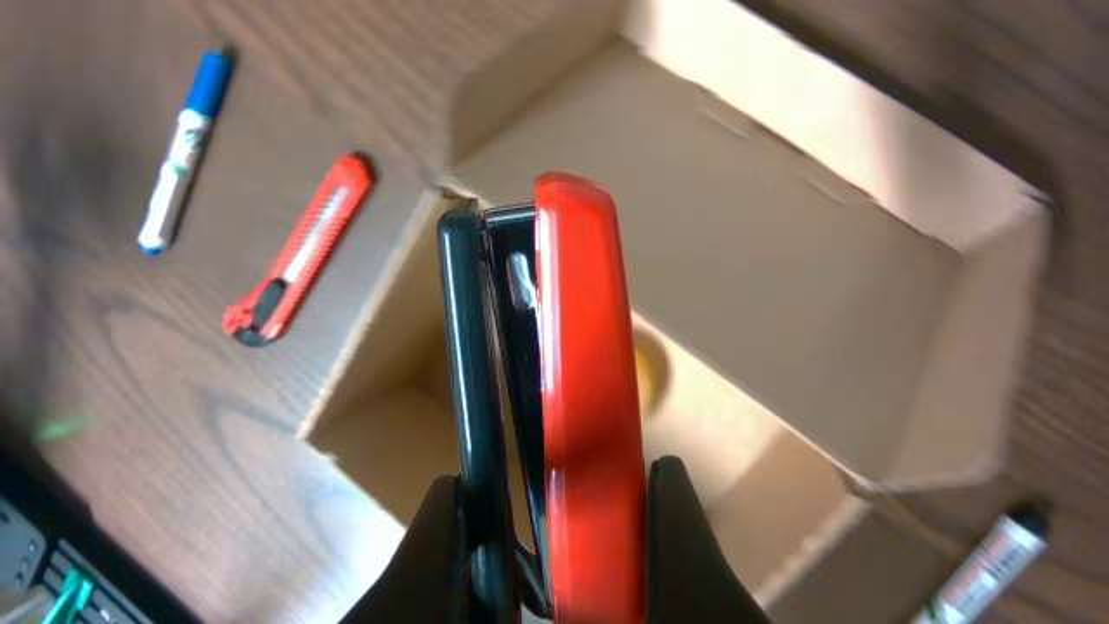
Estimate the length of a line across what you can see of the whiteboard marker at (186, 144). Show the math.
Real span ≈ 14.1 cm
Endpoints: (148, 253), (220, 51)
Apparent span = √((220 − 148)² + (253 − 51)²) = 214 px
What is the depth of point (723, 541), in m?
0.263
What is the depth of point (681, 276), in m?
0.215
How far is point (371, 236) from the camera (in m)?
0.337
